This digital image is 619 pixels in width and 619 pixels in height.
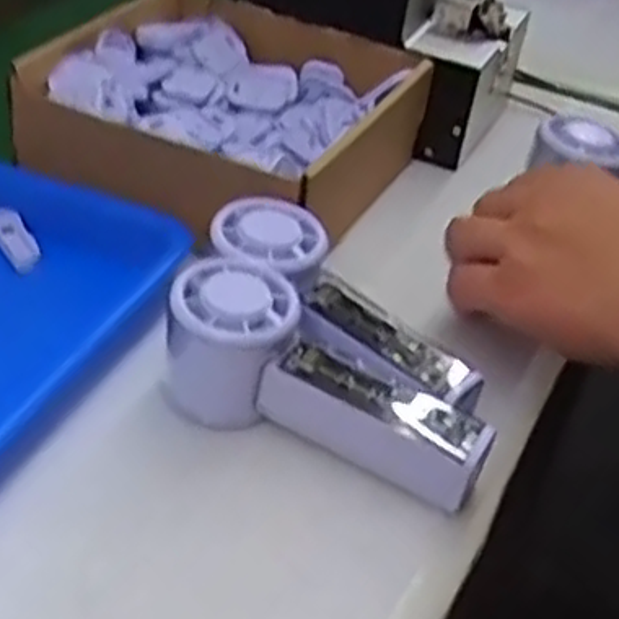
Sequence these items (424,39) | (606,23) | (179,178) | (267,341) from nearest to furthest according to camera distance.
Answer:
(267,341), (179,178), (424,39), (606,23)

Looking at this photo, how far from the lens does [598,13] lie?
1046mm

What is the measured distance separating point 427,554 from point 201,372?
13.2 cm

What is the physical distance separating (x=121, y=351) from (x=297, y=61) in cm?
31.6

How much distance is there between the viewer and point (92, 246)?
536mm

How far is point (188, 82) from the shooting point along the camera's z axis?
64.4 centimetres

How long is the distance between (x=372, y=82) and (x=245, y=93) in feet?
0.290

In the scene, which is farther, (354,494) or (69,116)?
(69,116)

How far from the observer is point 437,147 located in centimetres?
68.9

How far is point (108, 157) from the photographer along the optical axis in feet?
1.842

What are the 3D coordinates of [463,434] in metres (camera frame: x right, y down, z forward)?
(0.065, 0.053, 0.426)

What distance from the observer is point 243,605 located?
1.270 feet

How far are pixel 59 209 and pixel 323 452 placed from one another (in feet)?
0.721

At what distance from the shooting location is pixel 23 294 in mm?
520

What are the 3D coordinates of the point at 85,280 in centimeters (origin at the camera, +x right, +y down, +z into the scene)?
(-11.7, -1.5, 52.0)

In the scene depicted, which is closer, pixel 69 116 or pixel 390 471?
pixel 390 471

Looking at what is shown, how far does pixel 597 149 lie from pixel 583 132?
14 mm

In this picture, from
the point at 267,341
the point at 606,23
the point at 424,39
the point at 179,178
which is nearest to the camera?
the point at 267,341

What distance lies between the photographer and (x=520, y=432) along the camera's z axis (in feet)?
1.601

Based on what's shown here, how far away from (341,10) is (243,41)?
0.251ft

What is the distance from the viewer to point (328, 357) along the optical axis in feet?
1.471

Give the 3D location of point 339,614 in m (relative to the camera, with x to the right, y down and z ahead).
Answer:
(0.012, 0.119, 0.390)

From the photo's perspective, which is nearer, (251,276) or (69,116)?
(251,276)
